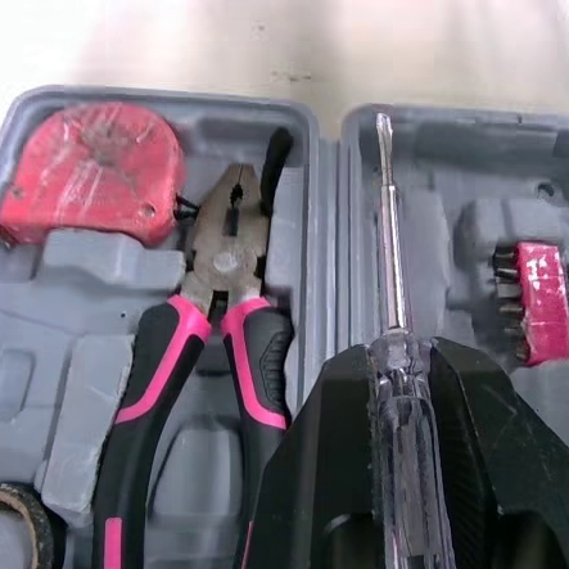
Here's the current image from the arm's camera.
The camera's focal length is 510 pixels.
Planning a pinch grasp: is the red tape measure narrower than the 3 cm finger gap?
no

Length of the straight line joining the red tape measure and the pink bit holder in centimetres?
16.7

